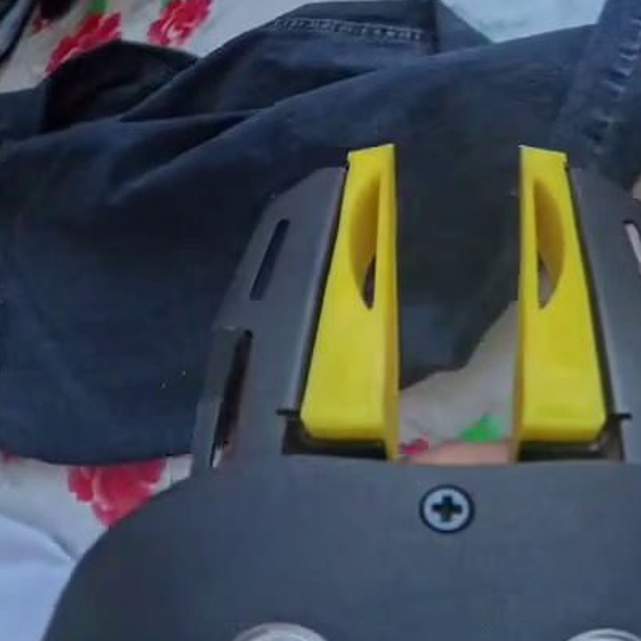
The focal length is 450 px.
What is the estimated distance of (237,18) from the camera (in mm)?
396

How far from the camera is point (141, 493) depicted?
0.39 m

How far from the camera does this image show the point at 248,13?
1.279 ft

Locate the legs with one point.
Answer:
[558,82]

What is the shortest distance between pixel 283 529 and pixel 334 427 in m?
0.02

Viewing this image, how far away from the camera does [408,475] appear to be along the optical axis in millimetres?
57

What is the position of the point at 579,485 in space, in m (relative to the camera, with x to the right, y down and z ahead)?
(0.030, 0.023, 0.051)

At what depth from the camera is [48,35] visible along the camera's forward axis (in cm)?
55.8

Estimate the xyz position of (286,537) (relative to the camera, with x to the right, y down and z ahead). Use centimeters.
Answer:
(-0.5, 2.7, 5.6)

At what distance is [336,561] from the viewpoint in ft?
0.17

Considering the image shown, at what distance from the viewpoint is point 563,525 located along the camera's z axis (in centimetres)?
4.9

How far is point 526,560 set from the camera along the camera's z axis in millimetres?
48
